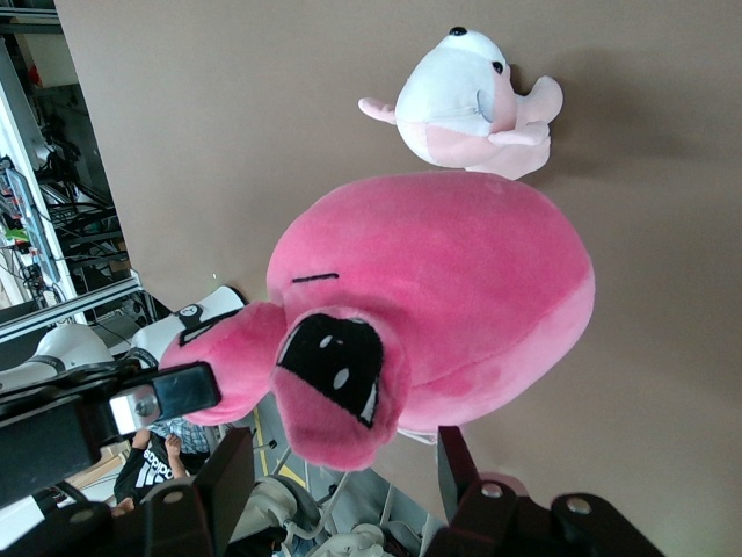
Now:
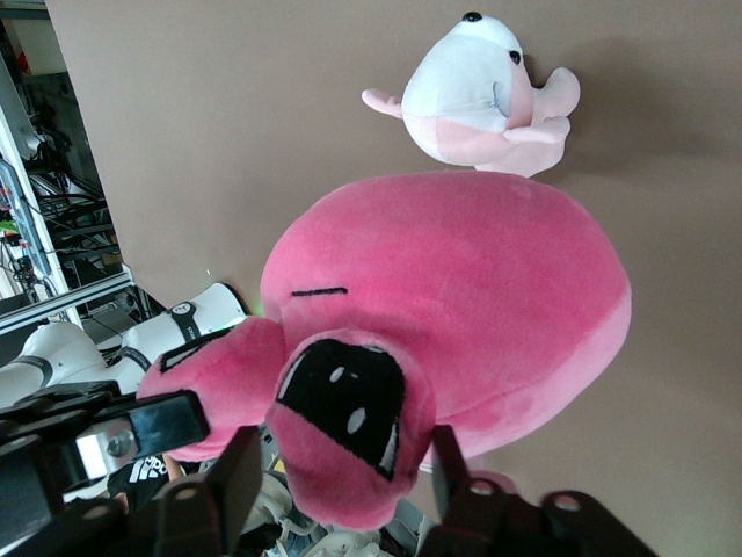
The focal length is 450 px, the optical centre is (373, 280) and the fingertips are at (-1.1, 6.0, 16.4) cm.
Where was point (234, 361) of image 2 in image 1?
[242, 337]
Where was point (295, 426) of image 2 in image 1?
[290, 383]
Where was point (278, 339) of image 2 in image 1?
[280, 319]
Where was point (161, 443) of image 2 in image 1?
[180, 407]
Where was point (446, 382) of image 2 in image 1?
[423, 352]
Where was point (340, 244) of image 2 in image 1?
[333, 236]
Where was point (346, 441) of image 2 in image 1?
[332, 395]
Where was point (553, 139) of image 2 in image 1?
[532, 142]
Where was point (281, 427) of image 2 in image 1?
[278, 384]
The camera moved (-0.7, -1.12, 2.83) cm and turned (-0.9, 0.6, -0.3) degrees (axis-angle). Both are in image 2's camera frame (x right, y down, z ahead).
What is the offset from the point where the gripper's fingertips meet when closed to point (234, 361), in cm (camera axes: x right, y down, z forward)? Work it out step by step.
Match in image 1: (242, 337)
Lens distortion: small
With the camera's turn undone = (242, 337) rotated by (0.9, -0.6, 0.3) degrees = (237, 329)
Disparity in y = 329 − 361 = -32 px
Pixels from centre = 329 − 280 = 49 px
Depth = (focal length × move down − pixels from centre × move ahead) ÷ disparity = (450 × (-1.12) − 49 × 2.83) ÷ (-32) = (-504 − 138.67) ÷ (-32) = -642.67 ÷ (-32) = 20.1 cm
Right of the camera = (x − centre x) × depth ÷ focal length = (234 − 373) × 20.1 ÷ 450 = -6.2 cm
Down from the camera = (y − centre y) × depth ÷ focal length = (361 − 280) × 20.1 ÷ 450 = 3.6 cm
Offset = (right, down, depth) − fingertips = (-6.2, 3.6, 20.1) − (-1.1, 6.0, 16.4) = (-5.1, -2.4, 3.7) cm
Is that point where the fingertips would close? no
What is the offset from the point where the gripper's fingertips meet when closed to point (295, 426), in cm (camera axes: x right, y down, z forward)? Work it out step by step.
Match in image 1: (290, 383)
Lens distortion: small
With the camera's turn undone = (290, 383) rotated by (0.9, -0.6, 0.3) degrees = (285, 375)
Disparity in y = 375 − 426 = -51 px
Pixels from centre = 375 − 280 = 95 px
Depth = (focal length × move down − pixels from centre × move ahead) ÷ disparity = (450 × (-1.12) − 95 × 2.83) ÷ (-51) = (-504 − 268.85) ÷ (-51) = -772.85 ÷ (-51) = 15.2 cm
Right of the camera = (x − centre x) × depth ÷ focal length = (295 − 373) × 15.2 ÷ 450 = -2.6 cm
Down from the camera = (y − centre y) × depth ÷ focal length = (426 − 280) × 15.2 ÷ 450 = 4.9 cm
Offset = (right, down, depth) − fingertips = (-2.6, 4.9, 15.2) − (-1.1, 6.0, 16.4) = (-1.5, -1.1, -1.2) cm
Is that point where the fingertips would close? maybe
